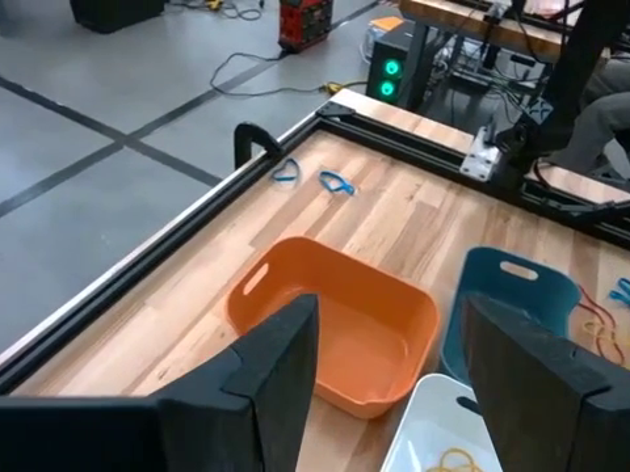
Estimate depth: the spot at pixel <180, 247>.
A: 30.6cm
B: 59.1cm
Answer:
B: 59.1cm
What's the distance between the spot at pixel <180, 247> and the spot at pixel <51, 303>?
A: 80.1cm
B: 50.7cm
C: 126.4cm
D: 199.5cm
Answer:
C: 126.4cm
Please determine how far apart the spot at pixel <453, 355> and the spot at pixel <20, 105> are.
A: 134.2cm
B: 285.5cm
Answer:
B: 285.5cm
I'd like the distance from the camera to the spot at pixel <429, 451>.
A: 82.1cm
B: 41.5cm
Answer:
B: 41.5cm
